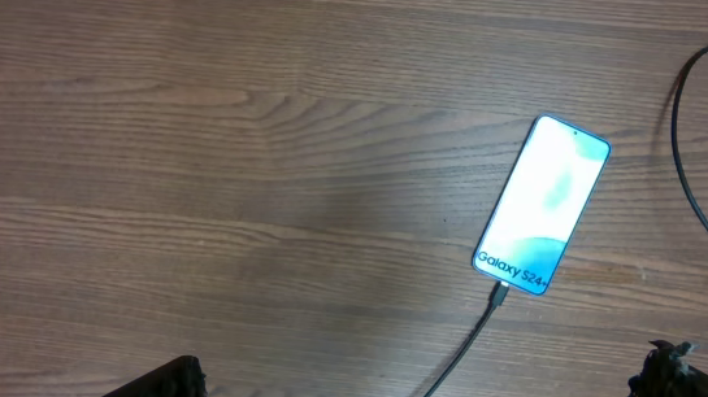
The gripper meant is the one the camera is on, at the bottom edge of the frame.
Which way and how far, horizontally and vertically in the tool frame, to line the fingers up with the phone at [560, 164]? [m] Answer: 0.139 right; 0.044 down
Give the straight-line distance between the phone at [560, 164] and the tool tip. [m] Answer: 0.339
